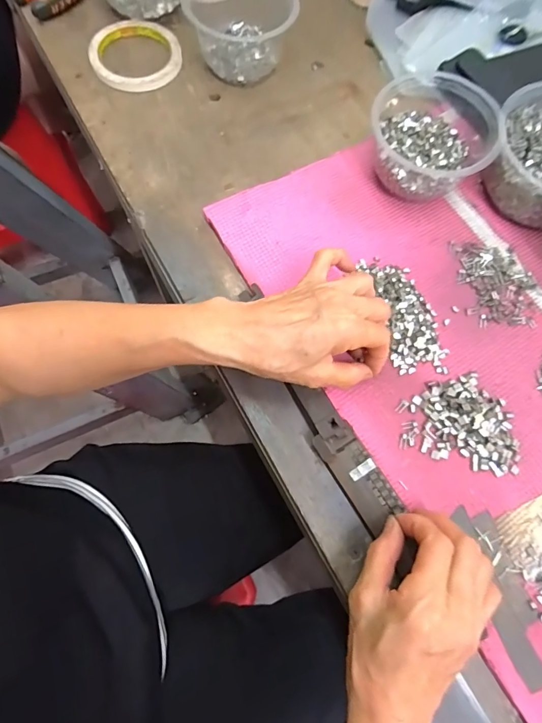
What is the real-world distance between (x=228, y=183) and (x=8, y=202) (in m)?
0.48

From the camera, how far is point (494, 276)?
0.38 metres

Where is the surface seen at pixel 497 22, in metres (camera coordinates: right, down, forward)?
(0.270, -0.404, 0.484)

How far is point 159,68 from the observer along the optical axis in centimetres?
43.9

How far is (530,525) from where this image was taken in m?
0.32

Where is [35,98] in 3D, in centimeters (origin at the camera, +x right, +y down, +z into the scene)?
(-53.4, -59.5, 91.9)

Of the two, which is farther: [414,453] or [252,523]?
[252,523]

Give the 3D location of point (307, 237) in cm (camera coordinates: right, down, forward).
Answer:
(3.5, -11.7, 38.1)

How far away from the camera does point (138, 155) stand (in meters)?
0.41

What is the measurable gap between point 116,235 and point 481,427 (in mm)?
1088

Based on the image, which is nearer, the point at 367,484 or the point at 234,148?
the point at 367,484

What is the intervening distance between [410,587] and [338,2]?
646 mm

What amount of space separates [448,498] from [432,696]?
130mm

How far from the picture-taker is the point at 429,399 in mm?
339

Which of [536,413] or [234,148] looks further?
[234,148]

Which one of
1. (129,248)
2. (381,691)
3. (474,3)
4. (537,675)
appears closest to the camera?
(381,691)

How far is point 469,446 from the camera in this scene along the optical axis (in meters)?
0.33

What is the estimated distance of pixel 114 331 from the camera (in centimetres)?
29.0

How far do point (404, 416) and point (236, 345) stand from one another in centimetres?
15.7

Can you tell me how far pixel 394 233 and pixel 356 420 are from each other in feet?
0.62

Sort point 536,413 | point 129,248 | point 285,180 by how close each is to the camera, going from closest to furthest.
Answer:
point 536,413 → point 285,180 → point 129,248

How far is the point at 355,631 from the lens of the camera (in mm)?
252

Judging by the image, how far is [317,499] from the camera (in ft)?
1.07
